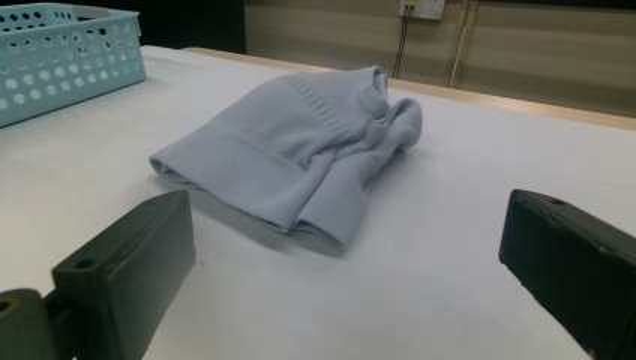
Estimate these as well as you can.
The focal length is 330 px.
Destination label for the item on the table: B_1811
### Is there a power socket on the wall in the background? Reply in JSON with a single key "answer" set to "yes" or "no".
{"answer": "yes"}

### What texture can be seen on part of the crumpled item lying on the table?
Ribbed knit lines

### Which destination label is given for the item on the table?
B_1811

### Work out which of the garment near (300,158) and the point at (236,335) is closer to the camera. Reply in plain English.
Of the point at (236,335) and the garment near (300,158), the one nearer the lens is the point at (236,335).

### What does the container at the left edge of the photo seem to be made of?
Plastic

